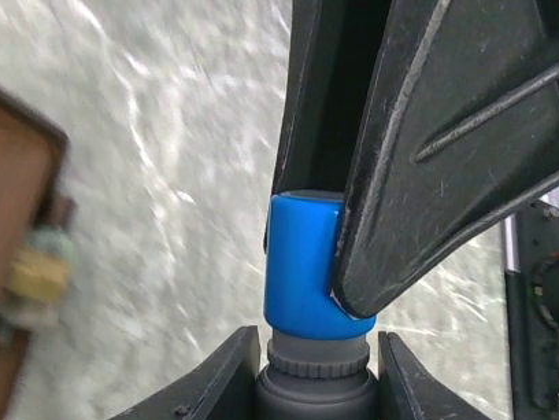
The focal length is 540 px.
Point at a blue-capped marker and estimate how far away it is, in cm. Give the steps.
Pixel: (315, 387)
Edges: (273, 329), (370, 329)
Apparent size = 370 − 273 = 97 px
Physical size ≈ 2.4 cm
Depth = focal length × physical size / apparent size = 540 × 2.4 / 97 = 13.4 cm
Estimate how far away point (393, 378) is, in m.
0.106
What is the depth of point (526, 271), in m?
0.477
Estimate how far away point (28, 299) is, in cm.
23.0
